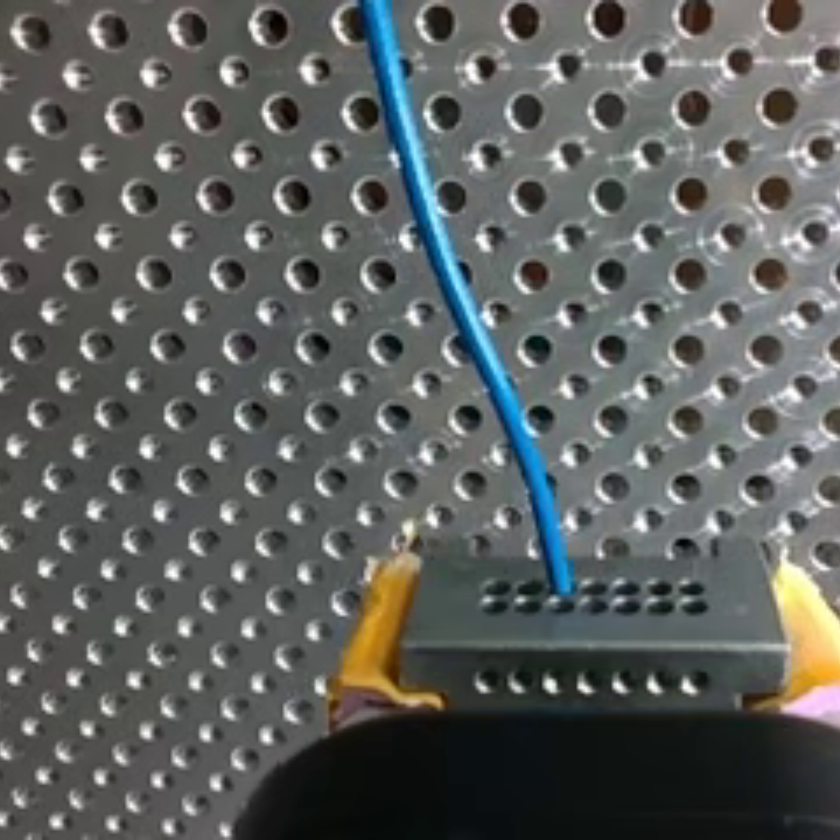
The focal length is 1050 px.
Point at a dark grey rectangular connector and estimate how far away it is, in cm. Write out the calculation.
Pixel: (663, 638)
Edge pixels: (407, 626), (778, 626)
Size in pixels = 778 - 407 = 371 px
Physical size ≈ 4.0 cm
Distance from the camera = focal length * physical size / size in pixels = 1050 * 4.0 / 371 = 11.3 cm
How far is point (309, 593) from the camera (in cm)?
31.5
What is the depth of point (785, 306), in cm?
26.7
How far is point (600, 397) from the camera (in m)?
0.28
